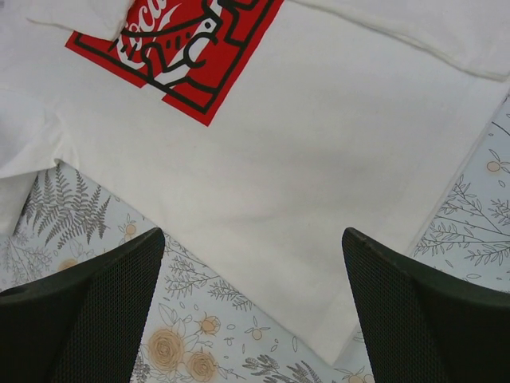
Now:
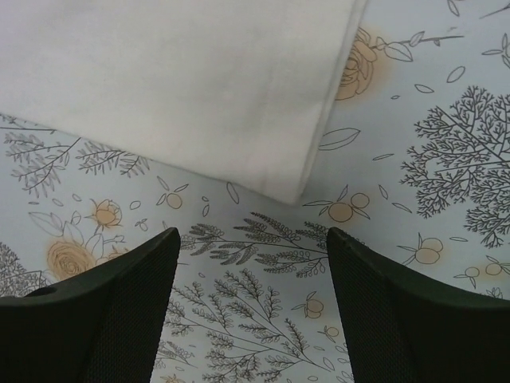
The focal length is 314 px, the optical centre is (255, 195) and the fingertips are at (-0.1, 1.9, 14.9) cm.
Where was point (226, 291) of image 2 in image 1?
out of view
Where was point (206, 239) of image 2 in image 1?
[266, 367]
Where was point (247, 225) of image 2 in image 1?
[296, 368]
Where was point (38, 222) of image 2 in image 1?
[161, 311]
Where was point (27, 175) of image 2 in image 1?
[173, 282]
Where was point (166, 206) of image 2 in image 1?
[250, 335]
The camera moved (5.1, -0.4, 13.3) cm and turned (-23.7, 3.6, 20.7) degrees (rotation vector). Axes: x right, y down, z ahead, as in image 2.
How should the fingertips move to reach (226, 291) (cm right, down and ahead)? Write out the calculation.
Match in image 1: out of view, so can't triangulate
Estimated depth ≈ 18.8 cm
Right of the camera = (x - centre x) * depth / focal length = (226 - 255) * 18.8 / 314 = -1.7 cm
Down from the camera = (y - centre y) * depth / focal length = (291 - 195) * 18.8 / 314 = 5.7 cm
Offset = (right, down, depth) - fingertips = (-1.7, 5.7, 18.8) - (-0.1, 1.9, 14.9) = (-1.6, 3.8, 3.9) cm
If I closed now, would that point be between the fingertips? no
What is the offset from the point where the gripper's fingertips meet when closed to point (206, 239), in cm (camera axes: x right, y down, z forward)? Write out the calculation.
Match in image 1: (266, 367)
Lens distortion: small
Corrected for the turn = (266, 367) rotated by (23.7, -3.6, -20.7) degrees = (277, 215)
Parallax in x = 277 - 206 = 71 px
Pixels from centre = 277 - 255 = 22 px
Depth = (focal length * move right - pixels from centre * move ahead) / parallax = (314 * 5.1 - 22 * 13.3) / 71 = (1601.4 - 292.6) / 71 = 1308.8 / 71 = 18.4 cm
Right of the camera = (x - centre x) * depth / focal length = (206 - 255) * 18.4 / 314 = -2.9 cm
Down from the camera = (y - centre y) * depth / focal length = (239 - 195) * 18.4 / 314 = 2.6 cm
Offset = (right, down, depth) - fingertips = (-2.9, 2.6, 18.4) - (-0.1, 1.9, 14.9) = (-2.8, 0.7, 3.5) cm
If I closed now, would that point be between the fingertips? no
